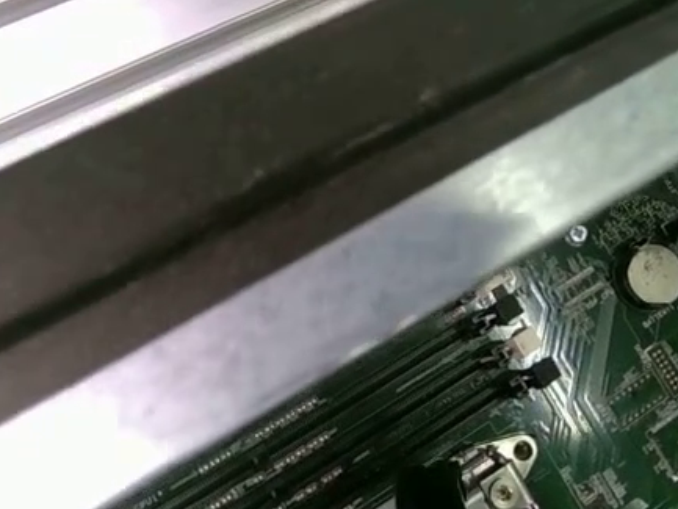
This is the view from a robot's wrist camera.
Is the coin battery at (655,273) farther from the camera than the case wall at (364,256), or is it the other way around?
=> coin battery
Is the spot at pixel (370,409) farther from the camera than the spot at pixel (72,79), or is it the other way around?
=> spot at pixel (72,79)
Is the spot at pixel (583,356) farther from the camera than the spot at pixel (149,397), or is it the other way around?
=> spot at pixel (583,356)
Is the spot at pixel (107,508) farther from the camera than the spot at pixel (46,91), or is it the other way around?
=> spot at pixel (46,91)
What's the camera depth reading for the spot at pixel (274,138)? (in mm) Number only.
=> 36
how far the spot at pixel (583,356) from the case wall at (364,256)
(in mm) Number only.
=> 174
